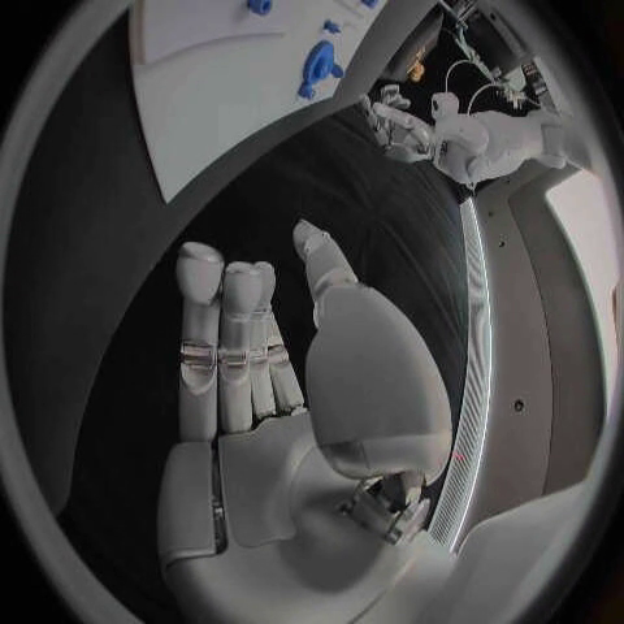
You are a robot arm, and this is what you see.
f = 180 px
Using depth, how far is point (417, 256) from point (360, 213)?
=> ~503 mm
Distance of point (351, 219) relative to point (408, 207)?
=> Looks like 647 mm.
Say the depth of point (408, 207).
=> 1116 mm.
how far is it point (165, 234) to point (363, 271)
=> 801 mm or so.
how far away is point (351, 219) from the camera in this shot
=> 857 mm or so.
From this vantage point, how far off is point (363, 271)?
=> Close to 824 mm.
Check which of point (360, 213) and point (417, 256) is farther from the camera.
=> That would be point (417, 256).
